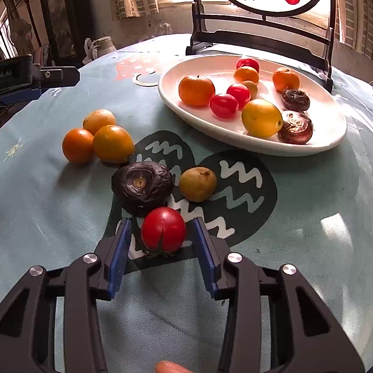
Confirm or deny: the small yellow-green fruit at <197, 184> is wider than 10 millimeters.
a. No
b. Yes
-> b
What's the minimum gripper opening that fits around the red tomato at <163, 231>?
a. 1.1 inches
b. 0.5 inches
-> a
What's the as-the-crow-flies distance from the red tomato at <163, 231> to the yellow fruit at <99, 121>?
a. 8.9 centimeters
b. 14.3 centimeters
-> b
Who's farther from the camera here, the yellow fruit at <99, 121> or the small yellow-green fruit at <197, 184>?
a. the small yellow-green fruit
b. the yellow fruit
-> b
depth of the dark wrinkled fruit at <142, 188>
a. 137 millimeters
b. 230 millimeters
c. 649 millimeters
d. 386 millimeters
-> a
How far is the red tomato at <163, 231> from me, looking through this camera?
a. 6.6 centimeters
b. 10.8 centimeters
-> b
